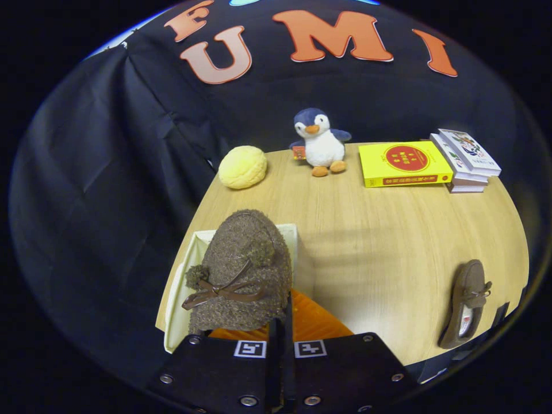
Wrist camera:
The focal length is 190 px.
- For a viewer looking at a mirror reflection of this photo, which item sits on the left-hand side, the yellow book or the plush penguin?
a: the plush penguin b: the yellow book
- b
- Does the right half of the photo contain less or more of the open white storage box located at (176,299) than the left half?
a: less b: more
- a
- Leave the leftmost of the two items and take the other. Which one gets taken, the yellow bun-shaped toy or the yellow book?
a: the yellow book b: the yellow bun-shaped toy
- a
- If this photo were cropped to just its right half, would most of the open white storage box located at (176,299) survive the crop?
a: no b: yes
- a
